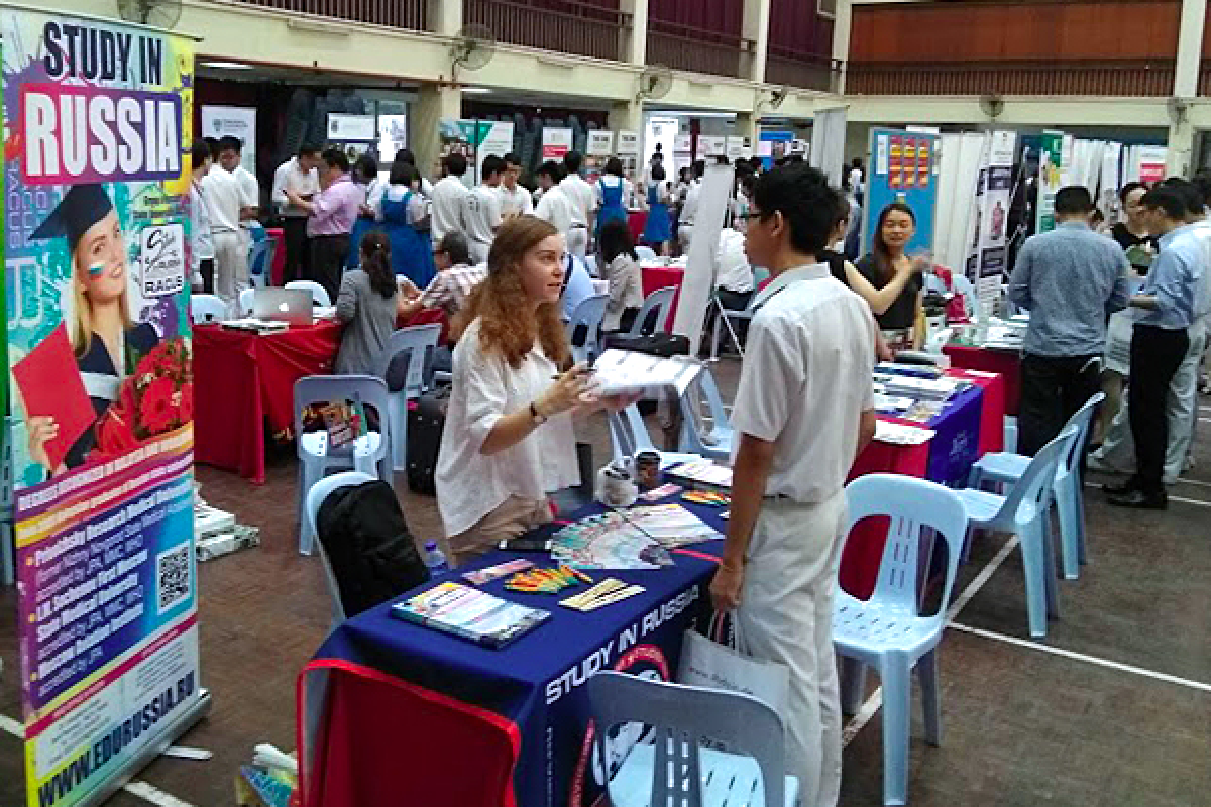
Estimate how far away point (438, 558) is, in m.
3.120
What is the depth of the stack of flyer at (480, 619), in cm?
229.7
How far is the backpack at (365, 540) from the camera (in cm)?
265.0
